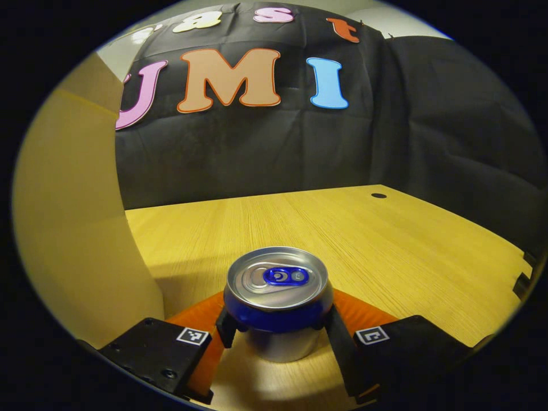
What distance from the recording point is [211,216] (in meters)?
0.447

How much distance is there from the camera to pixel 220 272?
0.240 meters

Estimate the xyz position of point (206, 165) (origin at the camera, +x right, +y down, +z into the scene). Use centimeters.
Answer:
(-21.9, -14.7, 54.8)

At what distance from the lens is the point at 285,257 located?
4.57 inches

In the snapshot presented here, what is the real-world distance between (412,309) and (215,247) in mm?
328

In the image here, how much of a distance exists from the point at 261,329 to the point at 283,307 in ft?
0.072

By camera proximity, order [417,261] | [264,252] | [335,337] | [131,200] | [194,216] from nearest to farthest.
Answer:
1. [335,337]
2. [264,252]
3. [417,261]
4. [194,216]
5. [131,200]

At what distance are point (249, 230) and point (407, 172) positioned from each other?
25.13 inches

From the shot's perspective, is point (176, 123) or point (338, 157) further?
point (338, 157)

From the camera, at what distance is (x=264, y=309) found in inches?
3.27

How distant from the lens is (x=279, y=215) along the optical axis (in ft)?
1.425

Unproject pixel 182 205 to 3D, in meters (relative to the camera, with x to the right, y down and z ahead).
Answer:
(-0.302, -0.002, 0.541)

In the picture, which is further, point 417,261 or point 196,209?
point 196,209

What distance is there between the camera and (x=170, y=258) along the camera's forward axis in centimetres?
26.8

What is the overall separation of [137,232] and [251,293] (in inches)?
16.75

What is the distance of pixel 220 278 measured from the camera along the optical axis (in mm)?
227

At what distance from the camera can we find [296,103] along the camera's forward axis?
524 mm

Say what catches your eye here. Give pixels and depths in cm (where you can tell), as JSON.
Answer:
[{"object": "light wood-grain bench", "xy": [373, 240], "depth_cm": 29.9}, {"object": "plain yellowish panel", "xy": [70, 228]}]
